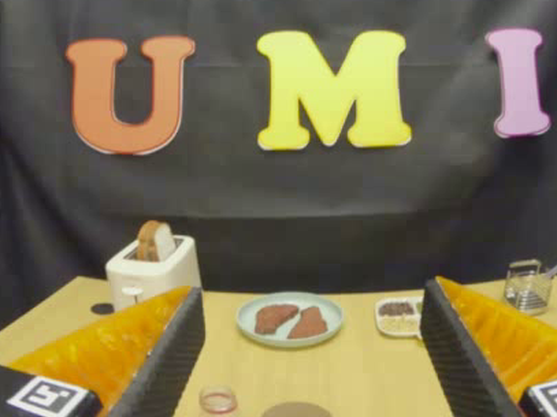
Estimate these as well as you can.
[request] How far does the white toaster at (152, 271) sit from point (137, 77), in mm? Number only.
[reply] 520
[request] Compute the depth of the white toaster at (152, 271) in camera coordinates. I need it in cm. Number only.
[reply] 73.1
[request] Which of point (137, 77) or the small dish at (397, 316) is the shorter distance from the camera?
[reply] small dish at (397, 316)
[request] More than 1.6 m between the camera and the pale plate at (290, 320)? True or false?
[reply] false
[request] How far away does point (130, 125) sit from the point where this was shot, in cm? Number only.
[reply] 96.8
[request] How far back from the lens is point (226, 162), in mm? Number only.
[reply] 974
